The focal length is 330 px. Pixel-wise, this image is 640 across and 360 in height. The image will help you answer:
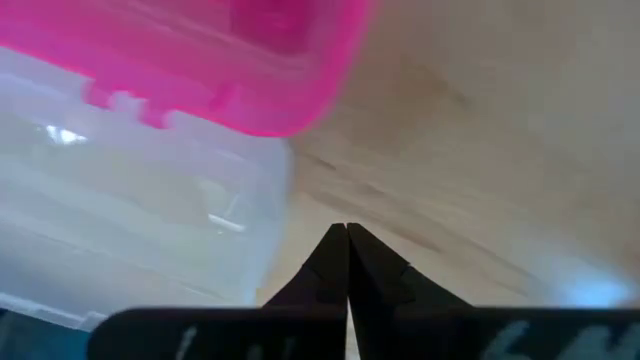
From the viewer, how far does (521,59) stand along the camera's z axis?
9.1 centimetres

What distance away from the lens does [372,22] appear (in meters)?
0.092

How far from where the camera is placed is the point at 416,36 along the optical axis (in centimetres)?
9.2

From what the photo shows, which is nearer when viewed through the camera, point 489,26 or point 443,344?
point 443,344

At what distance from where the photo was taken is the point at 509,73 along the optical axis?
0.306 feet

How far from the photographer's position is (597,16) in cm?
8.2

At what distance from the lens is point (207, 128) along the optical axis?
0.398 feet

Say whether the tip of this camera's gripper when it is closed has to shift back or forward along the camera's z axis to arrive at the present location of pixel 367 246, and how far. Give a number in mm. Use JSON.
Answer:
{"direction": "back", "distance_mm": 26}

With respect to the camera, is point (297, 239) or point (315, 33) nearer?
point (315, 33)

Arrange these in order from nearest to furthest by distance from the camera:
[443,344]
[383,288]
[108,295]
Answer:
[443,344], [383,288], [108,295]

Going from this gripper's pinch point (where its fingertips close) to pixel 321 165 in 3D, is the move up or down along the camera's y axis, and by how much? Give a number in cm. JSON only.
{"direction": "up", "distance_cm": 2.4}

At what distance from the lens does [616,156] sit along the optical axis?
102 millimetres

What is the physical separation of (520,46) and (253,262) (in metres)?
0.145

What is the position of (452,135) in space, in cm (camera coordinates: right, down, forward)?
(4.5, -1.5, 10.8)

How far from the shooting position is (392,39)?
0.306ft

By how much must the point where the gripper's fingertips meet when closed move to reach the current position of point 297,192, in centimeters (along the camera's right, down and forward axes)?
(-1.9, -1.3, 2.5)

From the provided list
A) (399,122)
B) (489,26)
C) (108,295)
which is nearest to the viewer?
(489,26)

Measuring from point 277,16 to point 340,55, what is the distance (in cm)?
2.1

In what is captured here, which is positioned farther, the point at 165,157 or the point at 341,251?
the point at 165,157

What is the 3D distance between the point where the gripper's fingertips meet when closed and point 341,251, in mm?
31

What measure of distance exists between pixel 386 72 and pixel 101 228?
0.550 ft

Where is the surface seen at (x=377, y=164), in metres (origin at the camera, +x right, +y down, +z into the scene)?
(0.022, -0.005, 0.120)

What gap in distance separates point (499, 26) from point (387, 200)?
6.9 cm

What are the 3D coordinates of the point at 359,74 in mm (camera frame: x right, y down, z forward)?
(13, -33, 101)

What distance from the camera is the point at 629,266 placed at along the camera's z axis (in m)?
0.128

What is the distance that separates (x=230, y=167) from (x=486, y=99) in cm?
9.6
